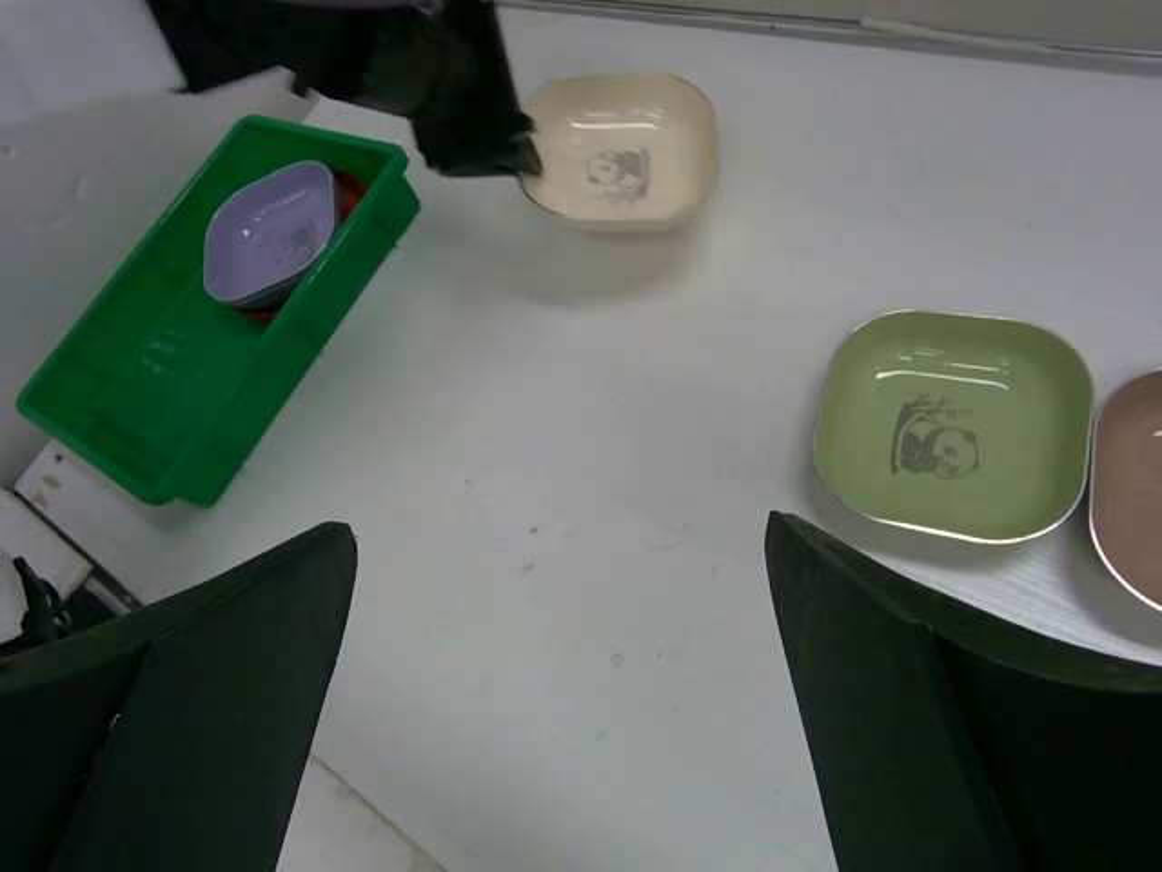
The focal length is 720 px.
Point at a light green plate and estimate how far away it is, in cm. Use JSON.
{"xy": [954, 416], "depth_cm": 43.9}
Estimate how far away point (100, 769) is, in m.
0.071
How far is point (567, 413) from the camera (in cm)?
53.2
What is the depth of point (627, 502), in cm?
48.6
